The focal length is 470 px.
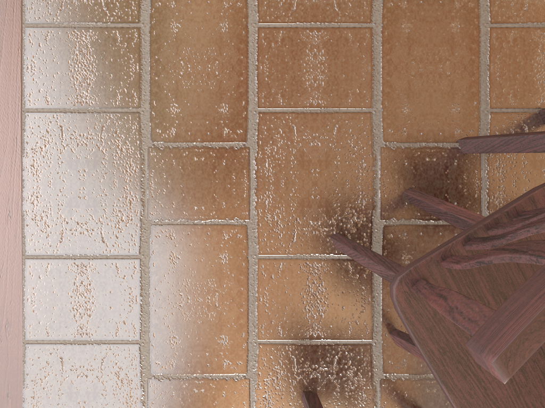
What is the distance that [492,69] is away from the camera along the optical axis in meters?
1.67

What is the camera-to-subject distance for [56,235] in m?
1.67

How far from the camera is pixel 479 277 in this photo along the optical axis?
31.9 inches

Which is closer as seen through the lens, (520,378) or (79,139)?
(520,378)

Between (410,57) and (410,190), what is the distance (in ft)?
1.55

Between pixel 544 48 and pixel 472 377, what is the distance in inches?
53.2

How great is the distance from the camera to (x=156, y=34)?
5.46 feet

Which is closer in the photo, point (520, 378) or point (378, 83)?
point (520, 378)

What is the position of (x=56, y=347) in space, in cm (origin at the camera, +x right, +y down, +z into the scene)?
(-76, 51, 167)

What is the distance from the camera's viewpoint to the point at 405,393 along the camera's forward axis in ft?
5.46

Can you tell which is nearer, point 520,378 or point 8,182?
point 520,378

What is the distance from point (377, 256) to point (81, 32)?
1.28m

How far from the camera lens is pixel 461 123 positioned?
5.46ft

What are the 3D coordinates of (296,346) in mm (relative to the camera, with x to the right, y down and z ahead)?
(84, 502, 1666)

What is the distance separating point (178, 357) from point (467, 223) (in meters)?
1.08

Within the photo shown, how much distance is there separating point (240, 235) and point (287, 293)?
0.87 feet

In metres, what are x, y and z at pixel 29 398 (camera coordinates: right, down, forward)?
(-0.86, 0.69, 1.67)

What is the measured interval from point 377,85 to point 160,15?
0.81 metres

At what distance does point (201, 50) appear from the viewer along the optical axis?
5.46 feet

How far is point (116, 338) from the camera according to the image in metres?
1.67

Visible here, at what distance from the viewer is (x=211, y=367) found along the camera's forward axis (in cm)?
167
